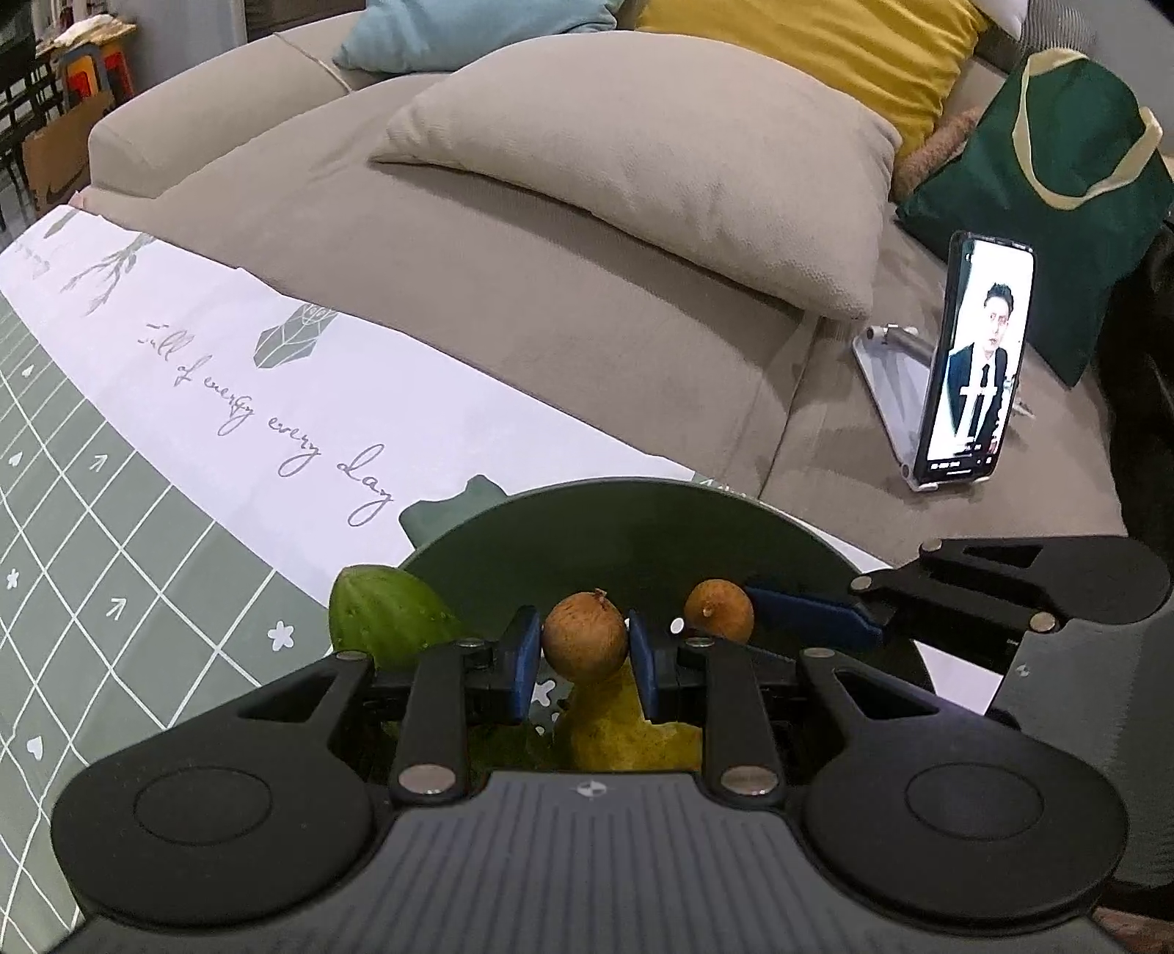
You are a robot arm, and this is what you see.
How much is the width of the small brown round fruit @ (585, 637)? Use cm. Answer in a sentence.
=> The small brown round fruit @ (585, 637) is roughly 2.4 cm across.
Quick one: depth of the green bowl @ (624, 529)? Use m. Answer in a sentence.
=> The green bowl @ (624, 529) has a depth from the camera of 0.189 m.
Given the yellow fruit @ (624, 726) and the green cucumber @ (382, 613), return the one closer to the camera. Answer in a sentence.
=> In the depth comparison of the yellow fruit @ (624, 726) and the green cucumber @ (382, 613), the closer one is the green cucumber.
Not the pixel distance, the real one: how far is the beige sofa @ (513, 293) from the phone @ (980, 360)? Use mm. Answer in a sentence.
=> The distance from the beige sofa @ (513, 293) to the phone @ (980, 360) is 293 mm.
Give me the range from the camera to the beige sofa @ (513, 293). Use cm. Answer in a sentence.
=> The beige sofa @ (513, 293) sits 33.8 cm from the camera.
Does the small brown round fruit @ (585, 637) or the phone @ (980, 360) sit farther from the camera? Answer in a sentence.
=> When the small brown round fruit @ (585, 637) and the phone @ (980, 360) are compared by camera distance, the farther is the phone.
